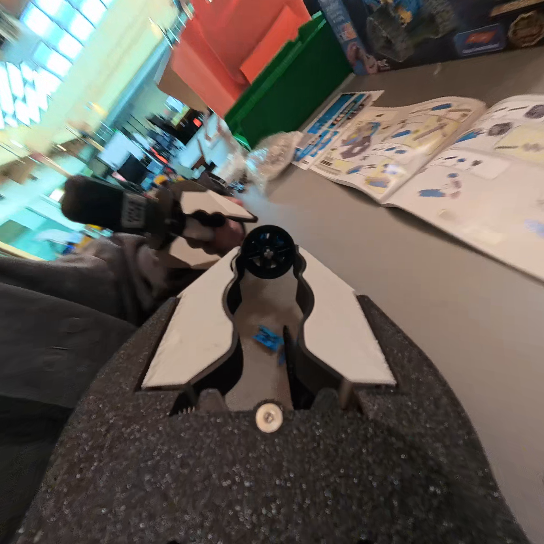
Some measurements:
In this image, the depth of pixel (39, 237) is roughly 302.9 cm.
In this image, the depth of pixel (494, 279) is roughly 15.6 cm.
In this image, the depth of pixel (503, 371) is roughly 13.2 cm.
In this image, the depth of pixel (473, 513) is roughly 3.9 cm.
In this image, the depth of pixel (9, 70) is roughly 368.4 cm.
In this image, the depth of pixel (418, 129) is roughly 25.0 cm.
